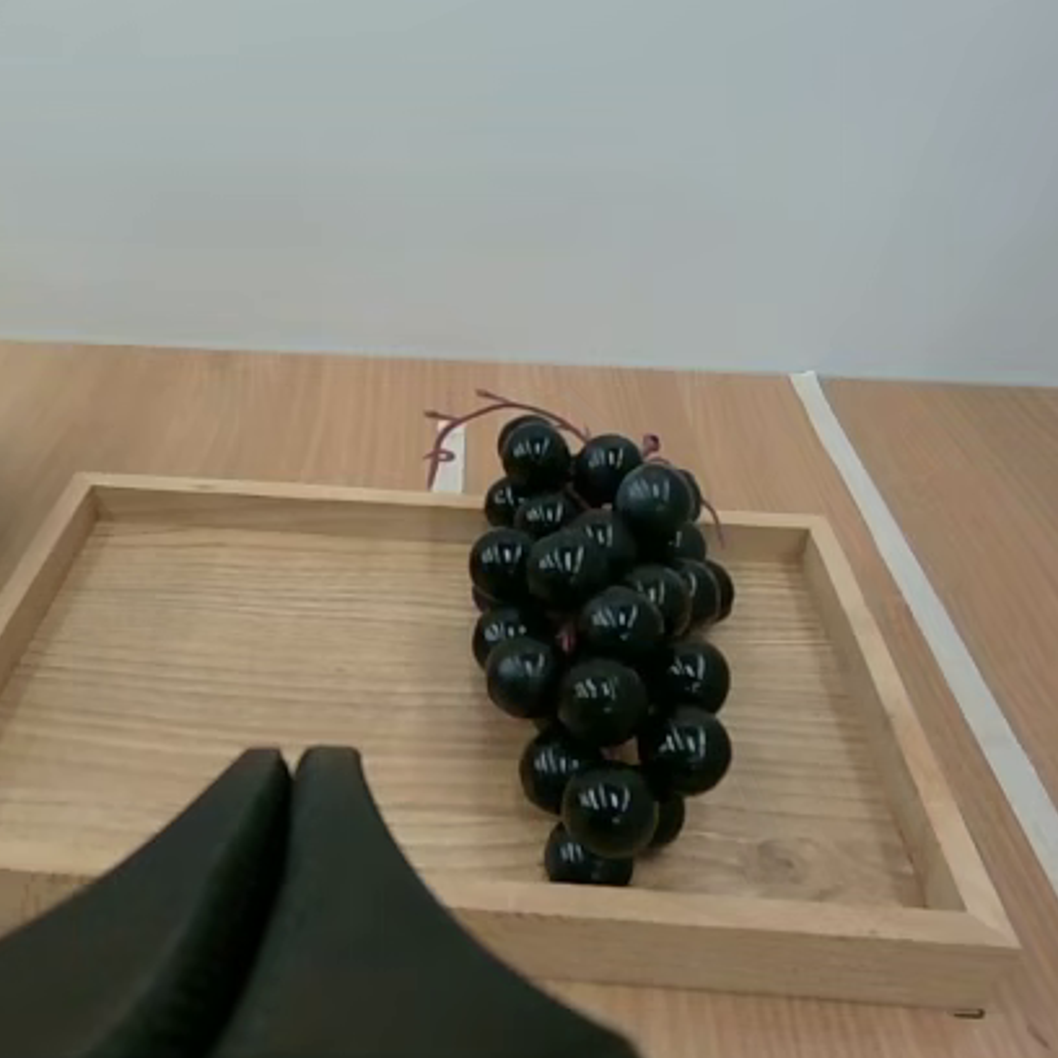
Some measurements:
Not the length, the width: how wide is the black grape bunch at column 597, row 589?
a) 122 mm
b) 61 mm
b)

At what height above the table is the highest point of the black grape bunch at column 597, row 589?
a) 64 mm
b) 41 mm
a)

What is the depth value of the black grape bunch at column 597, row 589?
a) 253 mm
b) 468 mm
a)

